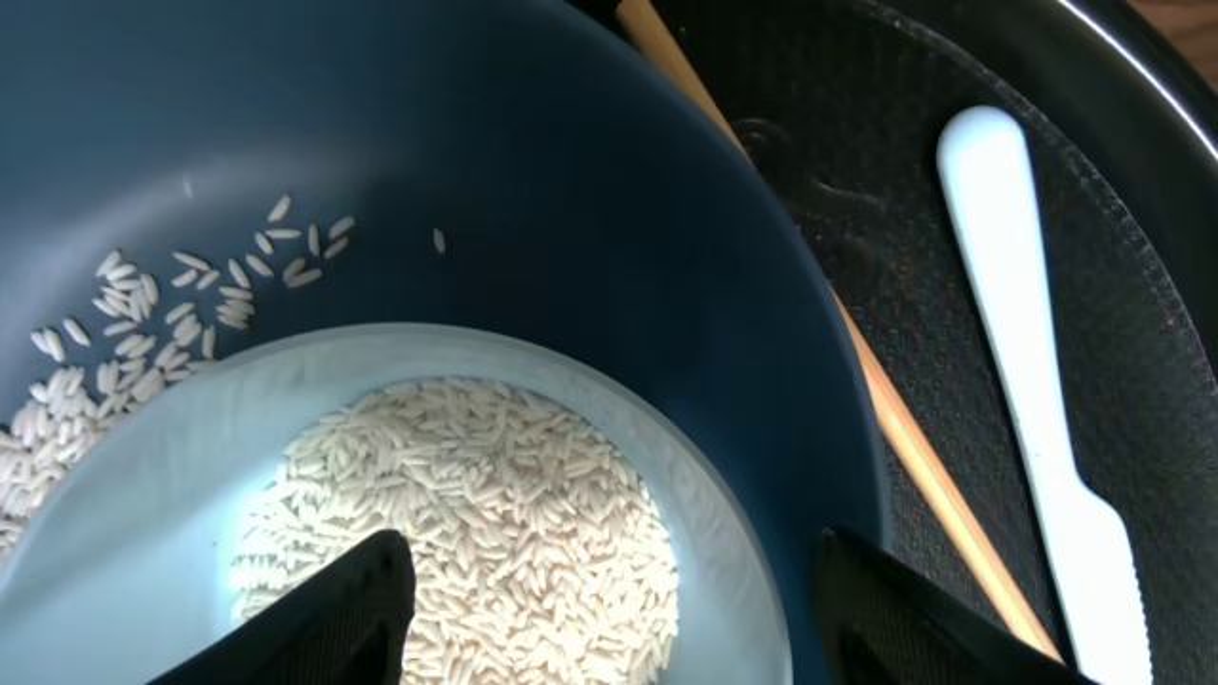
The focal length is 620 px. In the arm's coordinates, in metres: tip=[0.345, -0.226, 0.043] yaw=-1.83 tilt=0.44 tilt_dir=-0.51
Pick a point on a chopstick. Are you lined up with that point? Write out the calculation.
Chopstick: at (903, 440)
Going straight down, the gripper lands at: (589, 500)
Offset right in the image ≈ 0.076 m
Offset up in the image ≈ 0.010 m
Image right, in the arm's axes = (cos(yaw), sin(yaw)) = (cos(-1.83), sin(-1.83)) = (-0.256, -0.967)
Image up, in the arm's axes = (-sin(yaw), cos(yaw)) = (0.967, -0.256)
Move = offset right × image right + offset up × image up = 0.076 × (-0.256, -0.967) + 0.010 × (0.967, -0.256) = (-0.010, -0.076) m
Goal = tip + move = (0.345, -0.226) + (-0.010, -0.076) = (0.335, -0.302) m
Distance to move = √((-0.010)² + (-0.076)²) = 0.077 m
Lined up (within 0.02 m)? 0.077 ≥ 0.02, so no
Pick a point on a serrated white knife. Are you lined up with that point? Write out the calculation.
Serrated white knife: at (982, 151)
Going straight down, the gripper lands at: (589, 500)
Offset right in the image ≈ 0.094 m
Offset up in the image ≈ 0.079 m
Image right, in the arm's axes = (cos(yaw), sin(yaw)) = (cos(-1.83), sin(-1.83)) = (-0.256, -0.967)
Image up, in the arm's axes = (-sin(yaw), cos(yaw)) = (0.967, -0.256)
Move = offset right × image right + offset up × image up = 0.094 × (-0.256, -0.967) + 0.079 × (0.967, -0.256) = (0.052, -0.111) m
Goal = tip + move = (0.345, -0.226) + (0.052, -0.111) = (0.397, -0.337) m
Distance to move = √(0.052² + (-0.111)²) = 0.123 m
Lined up (within 0.02 m)? 0.123 ≥ 0.02, so no
